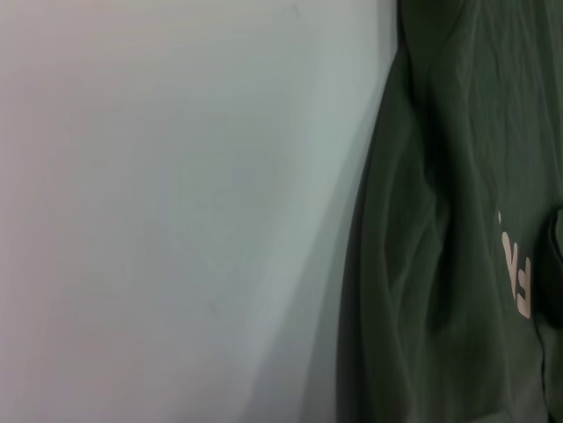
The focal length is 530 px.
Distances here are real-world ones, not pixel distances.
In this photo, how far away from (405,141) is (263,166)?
88mm

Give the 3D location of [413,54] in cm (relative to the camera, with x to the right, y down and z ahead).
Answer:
(6.2, -7.2, 24.2)

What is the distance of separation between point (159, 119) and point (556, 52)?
1.703 feet

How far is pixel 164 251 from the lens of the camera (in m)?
0.133

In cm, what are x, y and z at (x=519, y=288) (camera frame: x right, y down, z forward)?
(17.0, 5.1, 37.7)

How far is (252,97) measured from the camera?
0.544 feet

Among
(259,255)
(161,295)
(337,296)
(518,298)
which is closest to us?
(161,295)

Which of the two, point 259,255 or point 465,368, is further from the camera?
point 465,368

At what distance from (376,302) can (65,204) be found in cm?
12.0

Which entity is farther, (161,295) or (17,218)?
(161,295)

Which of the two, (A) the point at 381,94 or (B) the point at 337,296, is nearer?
(B) the point at 337,296

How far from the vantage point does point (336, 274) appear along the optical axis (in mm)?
194

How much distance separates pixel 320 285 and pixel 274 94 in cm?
6.6

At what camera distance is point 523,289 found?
38.5 cm

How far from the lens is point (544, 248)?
41.4 cm

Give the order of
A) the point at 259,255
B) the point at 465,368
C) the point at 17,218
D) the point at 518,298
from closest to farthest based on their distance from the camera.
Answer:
the point at 17,218 → the point at 259,255 → the point at 465,368 → the point at 518,298

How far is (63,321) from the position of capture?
11.0cm

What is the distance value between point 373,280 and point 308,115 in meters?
0.065

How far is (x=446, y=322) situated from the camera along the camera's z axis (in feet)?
0.752

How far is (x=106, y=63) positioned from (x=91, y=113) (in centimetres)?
1.3

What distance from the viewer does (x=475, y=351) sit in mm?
232

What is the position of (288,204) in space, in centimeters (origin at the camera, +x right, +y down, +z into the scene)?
(0.4, -0.3, 17.5)

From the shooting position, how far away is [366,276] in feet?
0.654
